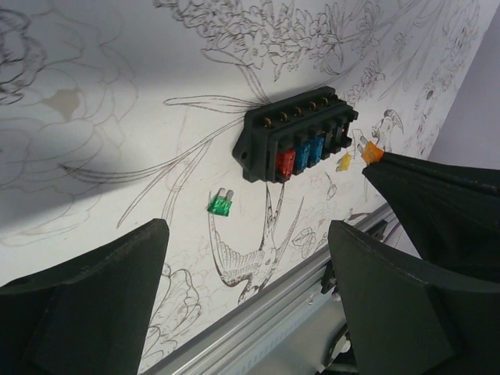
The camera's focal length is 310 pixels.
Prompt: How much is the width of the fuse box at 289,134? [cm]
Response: 5.0 cm

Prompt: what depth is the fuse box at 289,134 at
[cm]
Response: 19.7 cm

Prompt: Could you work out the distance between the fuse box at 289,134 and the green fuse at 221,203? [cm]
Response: 6.8 cm

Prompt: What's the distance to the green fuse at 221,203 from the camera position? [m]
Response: 0.219 m

